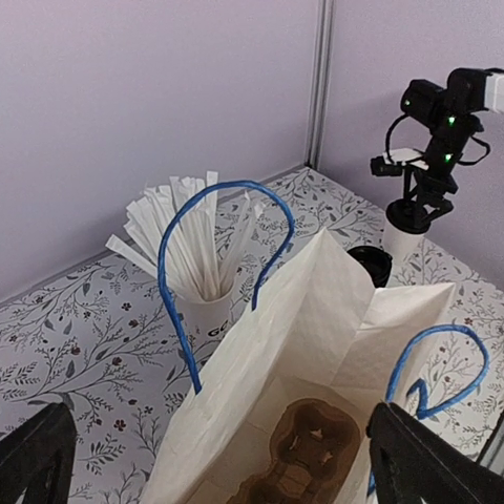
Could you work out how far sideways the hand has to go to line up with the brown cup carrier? right by 4.8 inches
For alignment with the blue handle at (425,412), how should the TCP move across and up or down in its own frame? right by 4.2 inches and down by 2.3 inches
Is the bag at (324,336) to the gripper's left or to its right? right
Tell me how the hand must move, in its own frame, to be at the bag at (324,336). right by 4.2 inches, down by 5.8 inches and forward by 8.6 inches
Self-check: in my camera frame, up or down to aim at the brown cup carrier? down
